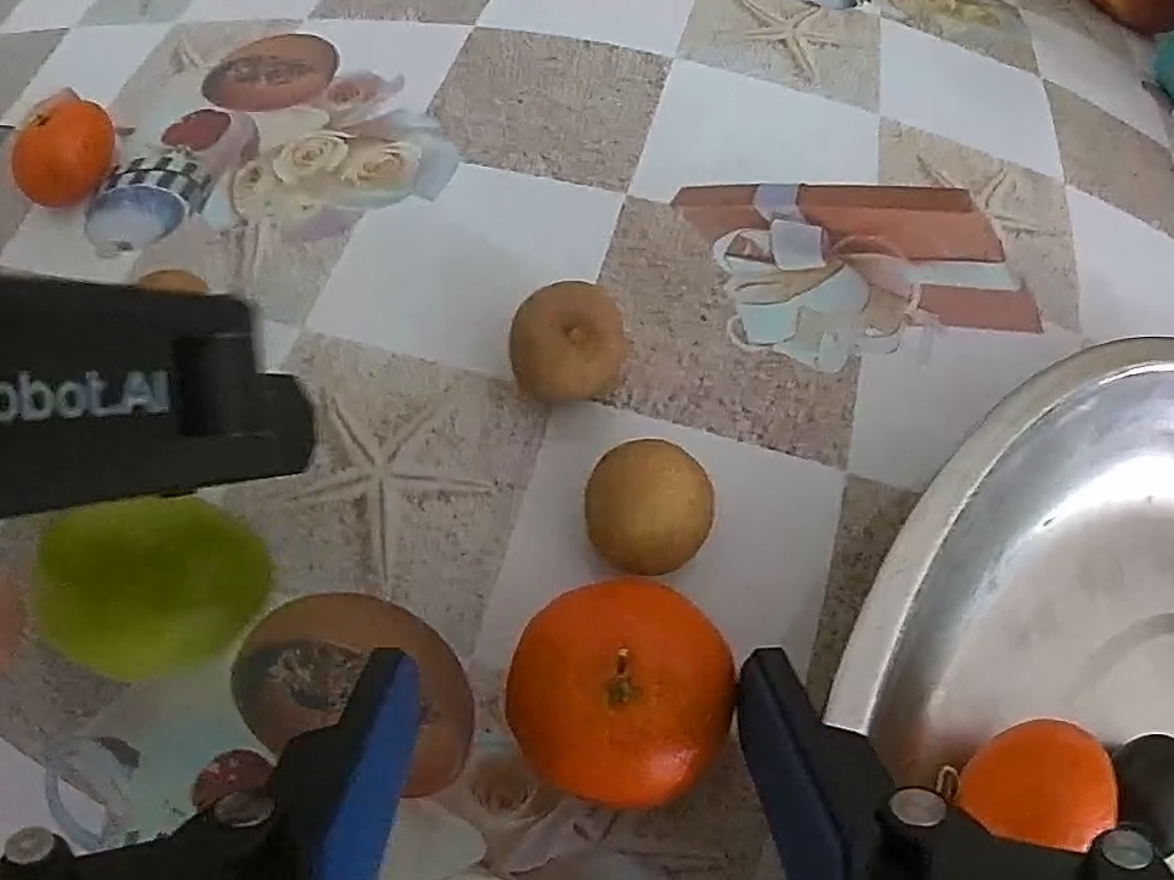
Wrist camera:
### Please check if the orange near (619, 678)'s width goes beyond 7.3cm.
no

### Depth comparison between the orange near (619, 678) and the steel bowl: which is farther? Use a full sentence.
Looking at the orange near (619, 678) and the steel bowl, the one further back is the steel bowl.

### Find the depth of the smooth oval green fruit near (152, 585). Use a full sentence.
Seen from the camera, the smooth oval green fruit near (152, 585) lies at a depth of 13.2cm.

